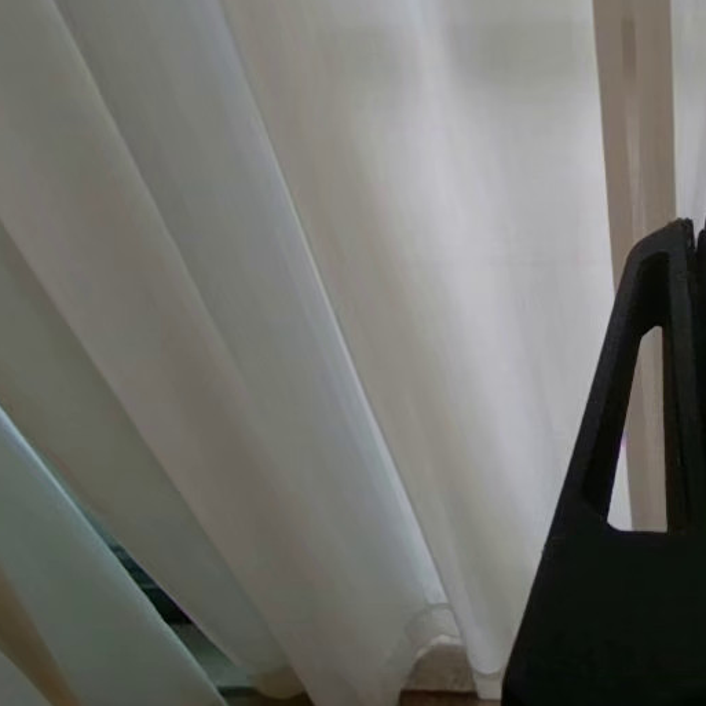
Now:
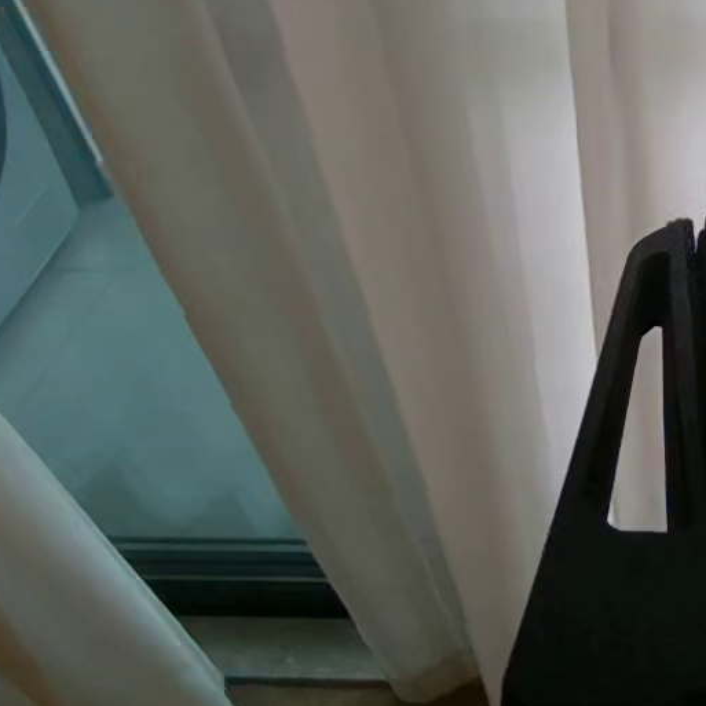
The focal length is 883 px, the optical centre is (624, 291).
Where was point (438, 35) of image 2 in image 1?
[94, 47]
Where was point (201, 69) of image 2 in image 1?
out of view
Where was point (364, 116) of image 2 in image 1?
[31, 127]
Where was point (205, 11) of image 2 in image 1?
out of view
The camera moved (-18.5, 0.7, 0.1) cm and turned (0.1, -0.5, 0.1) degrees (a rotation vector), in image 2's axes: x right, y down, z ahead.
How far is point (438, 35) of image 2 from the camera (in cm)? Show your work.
Same point in image 1: (94, 47)
Lens distortion: too large to triangulate
Depth ≈ 48.0 cm
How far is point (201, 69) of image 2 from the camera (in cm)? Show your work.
Same point in image 1: out of view, so can't triangulate
Depth ≈ 48.0 cm
